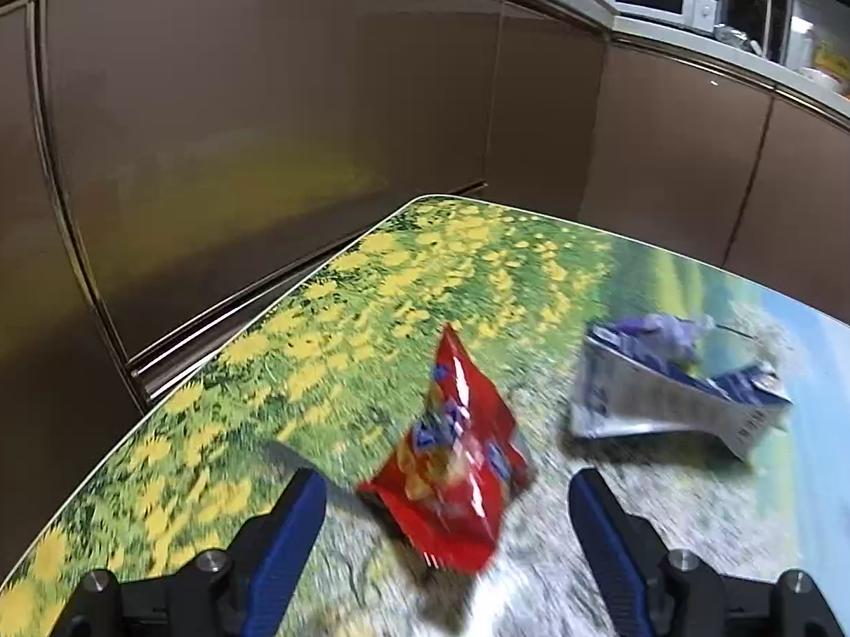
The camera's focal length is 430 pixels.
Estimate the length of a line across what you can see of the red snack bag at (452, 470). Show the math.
Physical span ~ 7.0 cm
Opposite edges: (412, 547), (496, 389)
Apparent span = sqrt((496 - 412)**2 + (547 - 389)**2) = 179 px
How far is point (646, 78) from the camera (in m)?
0.845
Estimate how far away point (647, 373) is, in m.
0.193
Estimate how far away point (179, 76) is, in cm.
21.2
